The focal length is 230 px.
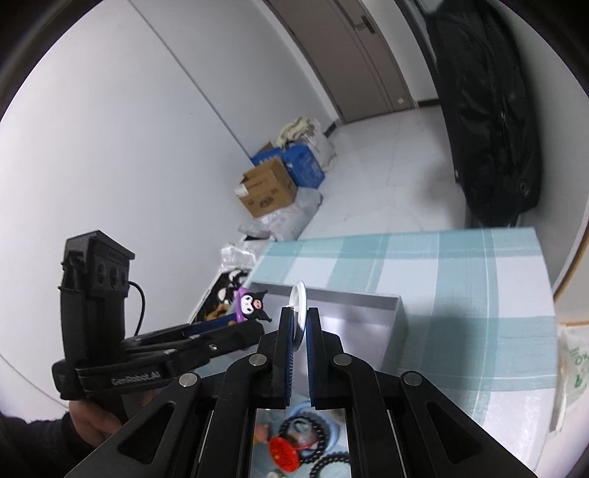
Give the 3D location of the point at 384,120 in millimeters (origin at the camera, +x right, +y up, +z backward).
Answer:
(805, 1285, -1785)

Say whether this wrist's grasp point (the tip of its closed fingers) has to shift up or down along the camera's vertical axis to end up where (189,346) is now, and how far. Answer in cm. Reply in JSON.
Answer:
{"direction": "down", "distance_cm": 1.9}

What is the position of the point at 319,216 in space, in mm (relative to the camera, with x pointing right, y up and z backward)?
(103, 208, -1200)

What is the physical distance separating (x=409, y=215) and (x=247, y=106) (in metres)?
1.243

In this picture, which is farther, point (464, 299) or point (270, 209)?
point (270, 209)

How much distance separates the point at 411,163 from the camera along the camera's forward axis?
3.698 ft

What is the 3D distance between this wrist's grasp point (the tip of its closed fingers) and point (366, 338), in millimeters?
120

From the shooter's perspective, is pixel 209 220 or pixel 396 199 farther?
pixel 209 220

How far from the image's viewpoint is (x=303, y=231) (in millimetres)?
1177

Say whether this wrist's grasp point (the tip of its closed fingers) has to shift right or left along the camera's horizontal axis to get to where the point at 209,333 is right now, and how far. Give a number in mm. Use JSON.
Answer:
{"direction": "left", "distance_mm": 60}

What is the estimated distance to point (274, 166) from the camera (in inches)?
43.07

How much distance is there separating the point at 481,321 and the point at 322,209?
3.666 ft

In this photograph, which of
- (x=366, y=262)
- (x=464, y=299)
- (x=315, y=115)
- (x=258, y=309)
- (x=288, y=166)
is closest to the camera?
(x=258, y=309)

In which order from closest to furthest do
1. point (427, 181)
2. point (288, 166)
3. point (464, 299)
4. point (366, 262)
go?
point (464, 299) < point (366, 262) < point (427, 181) < point (288, 166)

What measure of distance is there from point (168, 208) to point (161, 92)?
0.658 m

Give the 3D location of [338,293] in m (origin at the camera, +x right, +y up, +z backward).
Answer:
(0.035, -0.035, -0.205)

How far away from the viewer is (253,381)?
0.067m

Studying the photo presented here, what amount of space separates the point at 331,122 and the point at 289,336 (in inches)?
101.54

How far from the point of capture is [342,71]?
1.697 meters

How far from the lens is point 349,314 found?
226 millimetres

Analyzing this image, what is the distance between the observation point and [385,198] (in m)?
1.036

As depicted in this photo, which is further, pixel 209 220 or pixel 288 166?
pixel 288 166

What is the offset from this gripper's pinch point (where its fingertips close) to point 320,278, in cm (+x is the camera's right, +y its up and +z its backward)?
(2.7, 0.4, -18.3)

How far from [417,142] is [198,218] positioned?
1.439 metres

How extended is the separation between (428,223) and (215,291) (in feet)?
3.428

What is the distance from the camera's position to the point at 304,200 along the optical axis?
3.932ft

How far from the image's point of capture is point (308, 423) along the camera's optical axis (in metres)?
0.164
